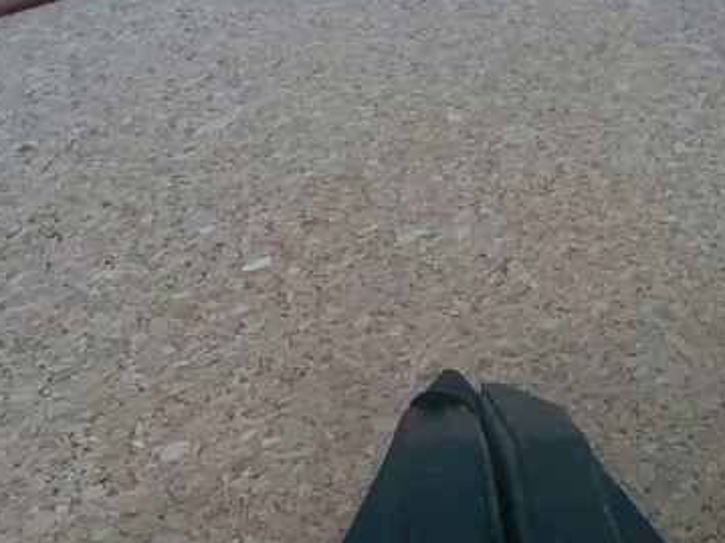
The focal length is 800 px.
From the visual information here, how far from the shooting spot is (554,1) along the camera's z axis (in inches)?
7.47

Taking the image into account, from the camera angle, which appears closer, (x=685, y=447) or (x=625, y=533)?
(x=625, y=533)

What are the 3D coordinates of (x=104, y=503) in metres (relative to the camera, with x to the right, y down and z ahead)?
(-0.032, 0.029, 0.098)

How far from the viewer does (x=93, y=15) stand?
18.9 centimetres

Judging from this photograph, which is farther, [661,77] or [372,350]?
[661,77]

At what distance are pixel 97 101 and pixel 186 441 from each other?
8.6 centimetres

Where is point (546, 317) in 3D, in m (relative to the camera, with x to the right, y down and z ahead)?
(0.028, 0.007, 0.118)

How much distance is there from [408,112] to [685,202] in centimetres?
5.5

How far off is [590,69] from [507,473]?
0.116 metres

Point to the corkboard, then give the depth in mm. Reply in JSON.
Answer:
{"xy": [166, 356], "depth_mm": 115}

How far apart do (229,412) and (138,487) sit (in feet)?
0.050

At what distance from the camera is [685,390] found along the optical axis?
0.353 ft

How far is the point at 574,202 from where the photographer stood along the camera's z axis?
13.7 centimetres

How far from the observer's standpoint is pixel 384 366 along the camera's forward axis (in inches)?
4.42

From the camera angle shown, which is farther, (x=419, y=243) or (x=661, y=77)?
(x=661, y=77)

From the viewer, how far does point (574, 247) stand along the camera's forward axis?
12.9 cm

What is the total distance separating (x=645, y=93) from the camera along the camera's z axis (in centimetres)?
16.1

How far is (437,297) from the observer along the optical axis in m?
0.122
